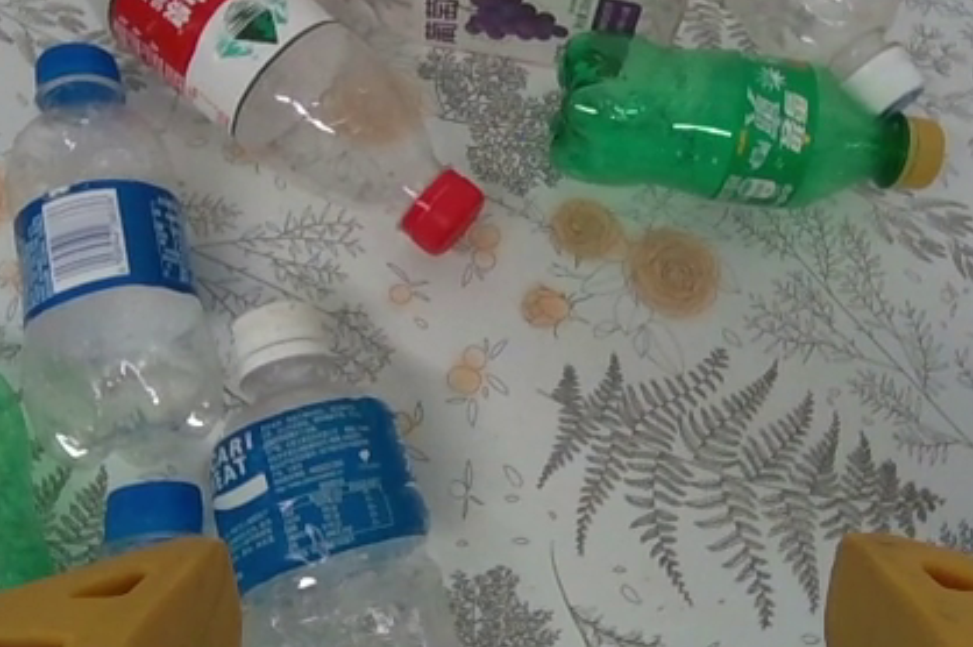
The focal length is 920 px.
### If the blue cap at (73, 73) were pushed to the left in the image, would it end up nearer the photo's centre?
No.

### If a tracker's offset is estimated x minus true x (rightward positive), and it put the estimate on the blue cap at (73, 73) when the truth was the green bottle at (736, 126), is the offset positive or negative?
Negative.

